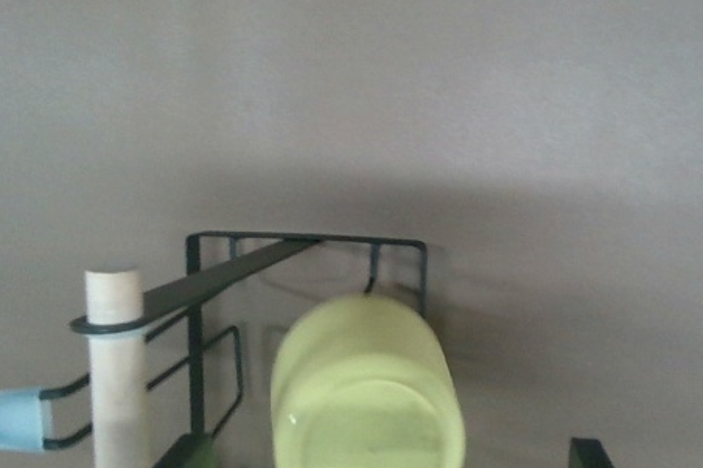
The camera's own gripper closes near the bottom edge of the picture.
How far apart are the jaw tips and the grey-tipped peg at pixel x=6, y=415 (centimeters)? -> 12.8 cm
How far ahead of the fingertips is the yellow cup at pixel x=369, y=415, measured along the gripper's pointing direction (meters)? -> 0.027 m
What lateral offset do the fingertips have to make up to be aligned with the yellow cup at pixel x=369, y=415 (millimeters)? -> 11 mm to the left
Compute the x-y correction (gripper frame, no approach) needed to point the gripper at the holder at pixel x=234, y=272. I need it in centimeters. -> 6.8 cm to the left, then 3.6 cm up
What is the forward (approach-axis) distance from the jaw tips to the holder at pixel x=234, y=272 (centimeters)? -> 7.5 cm
